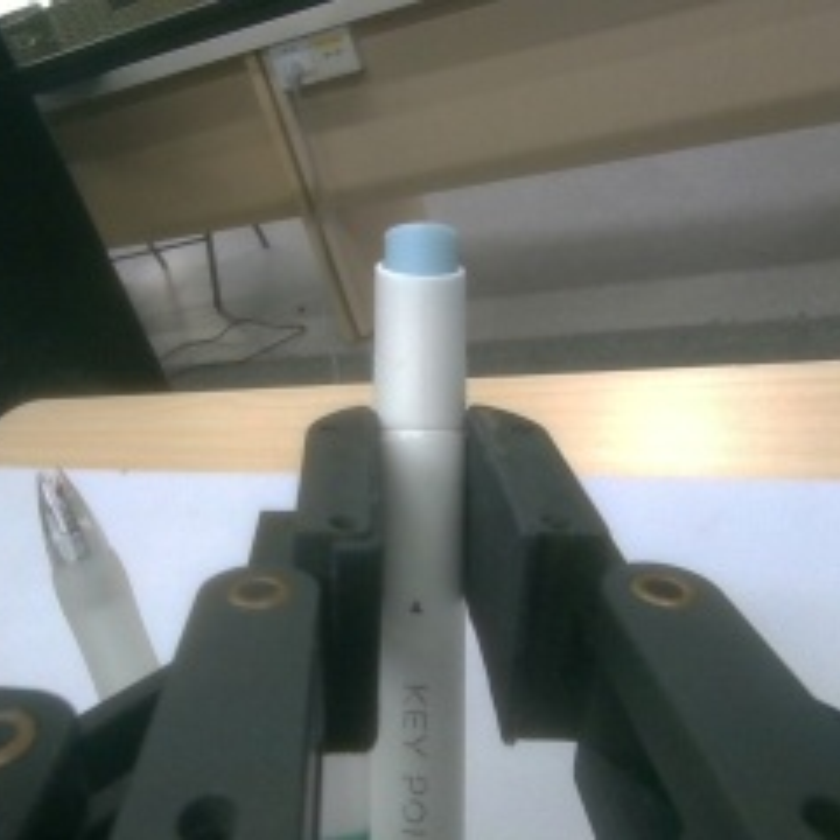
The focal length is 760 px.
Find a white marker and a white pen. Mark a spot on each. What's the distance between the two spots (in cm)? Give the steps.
White marker: at (418, 768), depth: about 8.5 cm
White pen: at (92, 586), depth: about 12.1 cm
Offset in the image plane: about 5.0 cm
Depth offset = 12.1 - 8.5 = 3.6 cm
Distance = sqrt(offset in the image plane^2 + depth offset^2) = sqrt(5.0^2 + 3.6^2) = 6.2 cm
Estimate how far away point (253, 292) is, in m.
2.246
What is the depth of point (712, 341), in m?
1.486
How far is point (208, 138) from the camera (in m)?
1.596
